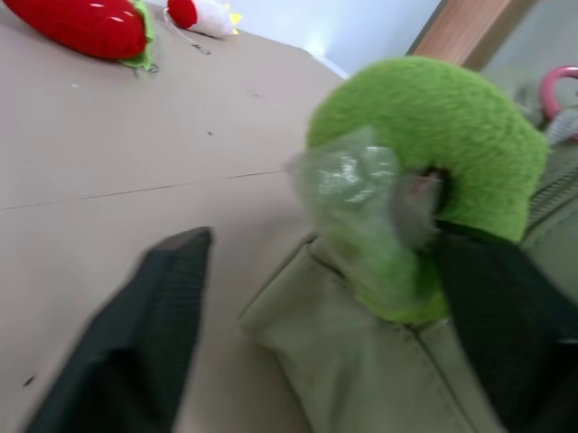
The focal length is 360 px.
1. Please report the distance between the lens and the keychain at (425, 136). No need to be exact.
89 mm.
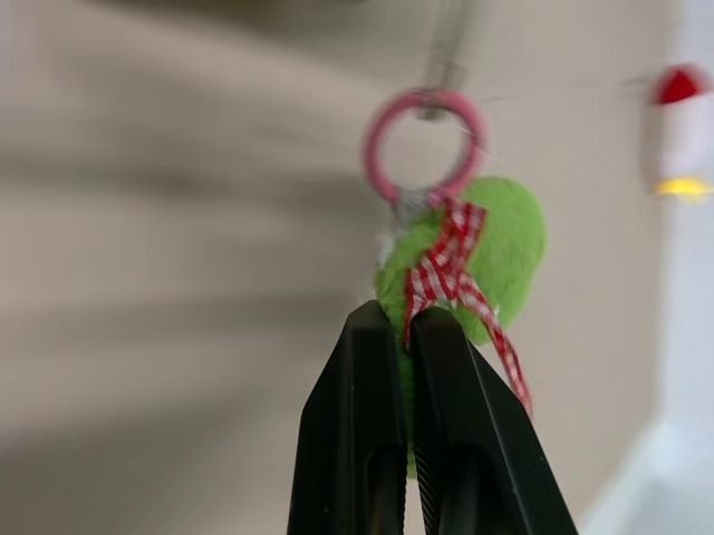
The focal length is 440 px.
2. Please report the distance between the lens and the small lime-green fuzzy plush keychain at (475, 252). No need to be exact.
105 mm.
